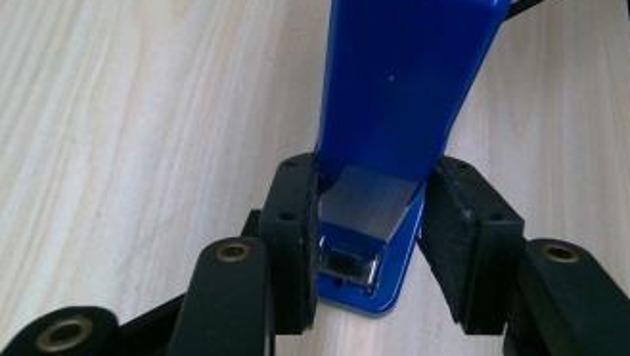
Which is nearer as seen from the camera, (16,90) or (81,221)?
(81,221)

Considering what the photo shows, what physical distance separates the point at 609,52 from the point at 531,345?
21.3 centimetres

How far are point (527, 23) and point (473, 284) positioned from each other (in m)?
0.198

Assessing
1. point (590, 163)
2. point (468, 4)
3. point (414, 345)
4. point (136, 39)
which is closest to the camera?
point (468, 4)

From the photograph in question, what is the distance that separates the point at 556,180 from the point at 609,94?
6.1 cm

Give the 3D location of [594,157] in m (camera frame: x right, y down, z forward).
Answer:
(0.135, -0.010, 0.190)

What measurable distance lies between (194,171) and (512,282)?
0.149 meters

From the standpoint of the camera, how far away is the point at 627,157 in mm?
190

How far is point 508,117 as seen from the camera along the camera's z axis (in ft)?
0.648

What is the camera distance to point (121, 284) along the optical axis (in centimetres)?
17.2

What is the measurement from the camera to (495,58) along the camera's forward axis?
21.0 cm

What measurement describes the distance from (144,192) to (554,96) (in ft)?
0.659

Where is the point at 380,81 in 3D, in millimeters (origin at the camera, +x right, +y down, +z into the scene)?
(11, -16, 70)

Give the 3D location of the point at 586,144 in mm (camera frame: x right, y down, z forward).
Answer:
(132, -16, 193)

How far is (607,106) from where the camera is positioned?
0.657ft

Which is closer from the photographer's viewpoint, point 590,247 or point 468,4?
point 468,4

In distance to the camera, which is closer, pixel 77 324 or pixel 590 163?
pixel 77 324

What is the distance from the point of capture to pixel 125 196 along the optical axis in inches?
7.28

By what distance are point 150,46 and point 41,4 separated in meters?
0.061

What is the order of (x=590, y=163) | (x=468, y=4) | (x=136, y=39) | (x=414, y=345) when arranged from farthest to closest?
(x=136, y=39) > (x=590, y=163) > (x=414, y=345) > (x=468, y=4)

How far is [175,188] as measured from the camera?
186mm

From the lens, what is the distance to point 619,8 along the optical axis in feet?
0.731

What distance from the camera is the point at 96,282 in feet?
0.566
